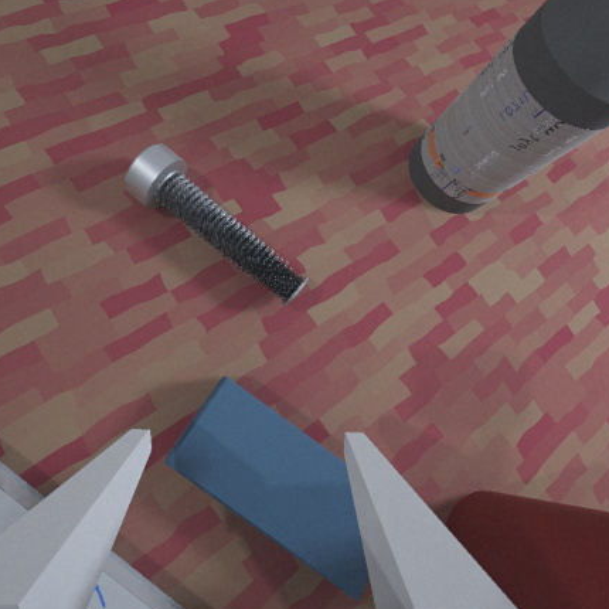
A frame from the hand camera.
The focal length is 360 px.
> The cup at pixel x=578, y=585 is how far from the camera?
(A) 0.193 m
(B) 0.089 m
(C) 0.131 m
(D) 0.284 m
(C) 0.131 m
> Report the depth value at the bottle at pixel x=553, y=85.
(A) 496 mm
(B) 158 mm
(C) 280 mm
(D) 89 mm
(B) 158 mm
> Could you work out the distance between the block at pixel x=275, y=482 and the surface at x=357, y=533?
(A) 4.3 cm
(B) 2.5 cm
(A) 4.3 cm
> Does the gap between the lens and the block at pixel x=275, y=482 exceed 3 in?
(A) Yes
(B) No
(A) Yes
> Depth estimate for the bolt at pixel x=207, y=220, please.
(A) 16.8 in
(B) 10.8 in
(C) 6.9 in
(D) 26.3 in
(C) 6.9 in
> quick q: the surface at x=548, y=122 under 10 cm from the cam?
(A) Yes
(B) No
(B) No
